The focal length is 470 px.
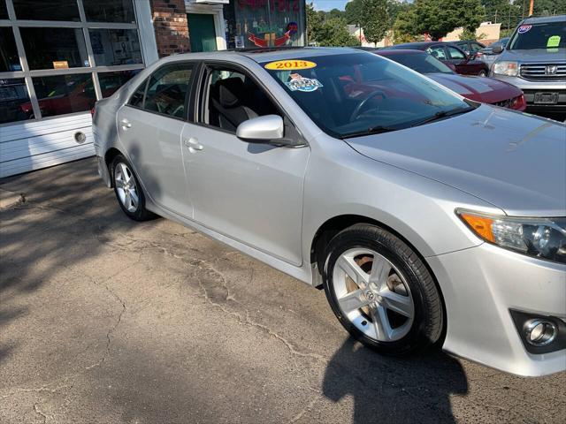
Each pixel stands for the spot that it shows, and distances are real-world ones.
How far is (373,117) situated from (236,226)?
1.19 meters

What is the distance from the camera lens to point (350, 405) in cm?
230

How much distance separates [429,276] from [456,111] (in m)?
1.51

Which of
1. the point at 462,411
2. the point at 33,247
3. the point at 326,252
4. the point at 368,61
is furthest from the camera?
the point at 33,247

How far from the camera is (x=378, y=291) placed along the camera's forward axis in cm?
250

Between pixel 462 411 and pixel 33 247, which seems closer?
pixel 462 411

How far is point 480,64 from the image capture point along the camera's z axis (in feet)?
46.6

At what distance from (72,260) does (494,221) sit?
3.52 metres

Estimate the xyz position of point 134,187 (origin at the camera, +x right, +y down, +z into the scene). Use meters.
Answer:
(-1.44, -0.24, 4.54)

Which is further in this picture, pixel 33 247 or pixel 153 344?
pixel 33 247

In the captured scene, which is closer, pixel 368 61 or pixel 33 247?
pixel 368 61

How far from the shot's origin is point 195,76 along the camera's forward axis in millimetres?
3576

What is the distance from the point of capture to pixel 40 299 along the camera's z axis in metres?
3.53

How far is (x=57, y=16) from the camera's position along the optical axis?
7461 mm

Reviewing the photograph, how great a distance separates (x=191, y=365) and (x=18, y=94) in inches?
245

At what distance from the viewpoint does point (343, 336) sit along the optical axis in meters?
2.80

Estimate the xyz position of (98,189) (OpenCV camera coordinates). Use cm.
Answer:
(-242, -30, 610)

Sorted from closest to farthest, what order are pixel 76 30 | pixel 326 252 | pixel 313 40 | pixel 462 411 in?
pixel 462 411, pixel 326 252, pixel 76 30, pixel 313 40

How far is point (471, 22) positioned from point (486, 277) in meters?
46.4

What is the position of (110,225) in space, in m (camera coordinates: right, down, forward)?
(-1.79, 0.14, 4.85)

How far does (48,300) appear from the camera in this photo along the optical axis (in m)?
3.49

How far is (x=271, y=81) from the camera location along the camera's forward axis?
301 centimetres

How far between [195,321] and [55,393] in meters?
0.90
